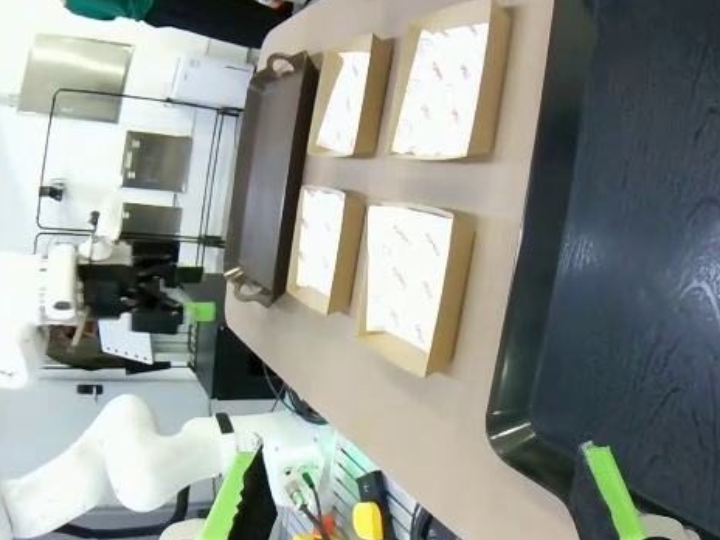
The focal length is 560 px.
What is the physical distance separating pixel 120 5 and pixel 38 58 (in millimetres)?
1565

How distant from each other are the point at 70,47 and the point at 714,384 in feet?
13.54

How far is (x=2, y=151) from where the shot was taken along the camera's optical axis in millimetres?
3258

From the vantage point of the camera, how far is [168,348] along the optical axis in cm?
201.1

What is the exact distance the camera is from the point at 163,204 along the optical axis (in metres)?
3.96

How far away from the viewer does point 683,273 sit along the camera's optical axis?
292 mm

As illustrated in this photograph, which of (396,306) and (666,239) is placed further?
(396,306)

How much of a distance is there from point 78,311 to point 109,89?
11.630 ft

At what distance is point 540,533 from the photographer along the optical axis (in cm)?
36.5

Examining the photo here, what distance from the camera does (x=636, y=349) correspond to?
0.32m

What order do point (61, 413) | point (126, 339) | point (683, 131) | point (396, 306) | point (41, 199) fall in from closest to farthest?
point (683, 131) → point (396, 306) → point (126, 339) → point (41, 199) → point (61, 413)

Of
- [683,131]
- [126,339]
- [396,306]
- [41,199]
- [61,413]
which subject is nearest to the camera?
[683,131]

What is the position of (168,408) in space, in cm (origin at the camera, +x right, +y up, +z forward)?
(-153.8, -107.5, 421.4)

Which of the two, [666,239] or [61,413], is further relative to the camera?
[61,413]

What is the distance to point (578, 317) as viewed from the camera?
36.1 centimetres

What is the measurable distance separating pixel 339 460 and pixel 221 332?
829 mm

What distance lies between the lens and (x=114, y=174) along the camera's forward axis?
12.193ft

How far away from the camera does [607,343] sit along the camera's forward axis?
1.106ft

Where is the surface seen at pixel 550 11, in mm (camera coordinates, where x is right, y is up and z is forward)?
(147, 210, 403)

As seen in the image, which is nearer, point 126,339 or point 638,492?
point 638,492

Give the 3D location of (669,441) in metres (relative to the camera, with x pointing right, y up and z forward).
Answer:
(0.183, -0.101, 0.289)

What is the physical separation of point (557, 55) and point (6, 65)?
400.4 cm

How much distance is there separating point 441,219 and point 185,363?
1.82 metres
